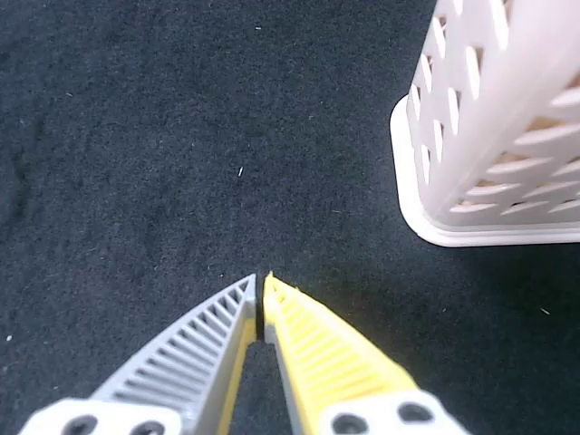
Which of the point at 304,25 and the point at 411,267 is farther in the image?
the point at 304,25

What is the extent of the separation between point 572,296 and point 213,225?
143 millimetres

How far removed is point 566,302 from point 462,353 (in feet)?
0.147

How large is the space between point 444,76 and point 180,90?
0.413 feet

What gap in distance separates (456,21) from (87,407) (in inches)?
4.82

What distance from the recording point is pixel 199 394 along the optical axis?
0.276 feet

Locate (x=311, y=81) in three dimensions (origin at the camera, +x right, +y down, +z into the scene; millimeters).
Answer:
(15, -62, 196)

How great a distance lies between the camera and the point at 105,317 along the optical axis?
16.6 cm

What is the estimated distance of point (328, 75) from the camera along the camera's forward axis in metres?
0.196

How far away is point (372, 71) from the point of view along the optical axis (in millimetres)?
196

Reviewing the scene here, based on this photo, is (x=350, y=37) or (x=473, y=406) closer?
(x=473, y=406)

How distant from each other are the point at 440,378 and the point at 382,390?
79 millimetres

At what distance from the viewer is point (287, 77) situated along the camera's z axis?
0.198 m

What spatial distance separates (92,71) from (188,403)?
182 millimetres

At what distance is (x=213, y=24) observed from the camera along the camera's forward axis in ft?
0.692

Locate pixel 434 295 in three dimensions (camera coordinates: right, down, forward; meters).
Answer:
(0.059, 0.032, 0.159)

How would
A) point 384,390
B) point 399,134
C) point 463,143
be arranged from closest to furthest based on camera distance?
point 384,390, point 463,143, point 399,134

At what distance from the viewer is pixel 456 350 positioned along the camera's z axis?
0.500 feet

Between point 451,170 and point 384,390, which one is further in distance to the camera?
point 451,170

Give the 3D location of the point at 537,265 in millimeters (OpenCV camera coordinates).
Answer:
(100, 21, 160)

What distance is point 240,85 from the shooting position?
7.79 inches

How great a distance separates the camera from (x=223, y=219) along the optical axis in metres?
0.176

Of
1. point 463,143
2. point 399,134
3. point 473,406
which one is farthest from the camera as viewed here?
point 399,134
